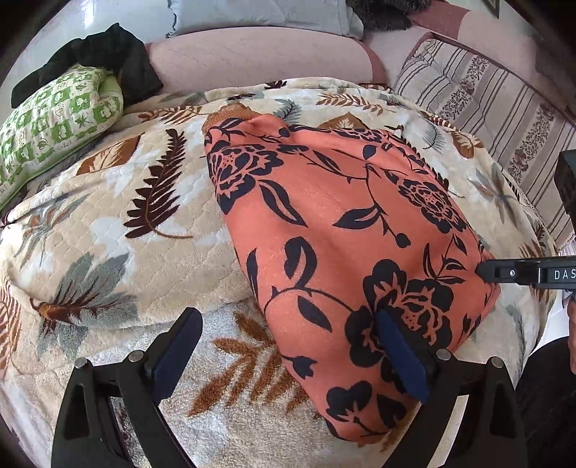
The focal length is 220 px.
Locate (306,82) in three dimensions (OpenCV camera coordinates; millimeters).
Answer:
(49, -414, 441)

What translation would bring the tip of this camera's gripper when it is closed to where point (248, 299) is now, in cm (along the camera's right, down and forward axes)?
(-2.6, 0.1, 1.4)

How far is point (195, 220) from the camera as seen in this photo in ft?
0.617

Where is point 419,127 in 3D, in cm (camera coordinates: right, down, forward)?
(31.5, -28.3, 39.8)

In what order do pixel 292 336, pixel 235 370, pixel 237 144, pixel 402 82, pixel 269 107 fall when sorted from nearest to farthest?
pixel 292 336 → pixel 235 370 → pixel 237 144 → pixel 269 107 → pixel 402 82

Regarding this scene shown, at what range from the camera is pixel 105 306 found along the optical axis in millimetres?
121

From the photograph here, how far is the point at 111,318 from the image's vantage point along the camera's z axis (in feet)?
0.386

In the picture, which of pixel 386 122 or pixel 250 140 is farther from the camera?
pixel 386 122

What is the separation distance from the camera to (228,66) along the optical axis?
1.214ft

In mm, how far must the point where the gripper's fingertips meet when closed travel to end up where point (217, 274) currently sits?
55

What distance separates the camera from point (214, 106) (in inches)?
14.18

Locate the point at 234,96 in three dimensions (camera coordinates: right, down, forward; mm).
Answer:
(-117, -336, 399)

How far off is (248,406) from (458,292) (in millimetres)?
150

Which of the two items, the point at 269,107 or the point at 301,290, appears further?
the point at 269,107

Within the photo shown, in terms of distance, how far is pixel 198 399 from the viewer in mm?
101

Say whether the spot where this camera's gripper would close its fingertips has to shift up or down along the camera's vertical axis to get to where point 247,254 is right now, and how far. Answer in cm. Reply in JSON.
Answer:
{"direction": "up", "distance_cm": 3.1}

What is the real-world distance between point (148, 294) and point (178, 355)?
8.2cm

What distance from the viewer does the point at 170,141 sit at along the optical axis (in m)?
0.273

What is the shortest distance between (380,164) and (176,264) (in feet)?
0.647

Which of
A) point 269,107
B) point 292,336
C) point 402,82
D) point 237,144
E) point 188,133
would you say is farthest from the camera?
point 402,82

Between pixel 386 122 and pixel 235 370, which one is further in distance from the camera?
pixel 386 122

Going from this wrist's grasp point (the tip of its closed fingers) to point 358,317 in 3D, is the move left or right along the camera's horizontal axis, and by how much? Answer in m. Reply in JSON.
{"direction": "right", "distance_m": 0.033}

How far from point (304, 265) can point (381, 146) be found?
174mm

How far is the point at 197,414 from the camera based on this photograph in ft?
0.312

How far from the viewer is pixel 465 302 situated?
106 millimetres

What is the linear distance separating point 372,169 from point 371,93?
0.537 meters

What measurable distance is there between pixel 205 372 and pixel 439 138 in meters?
0.608
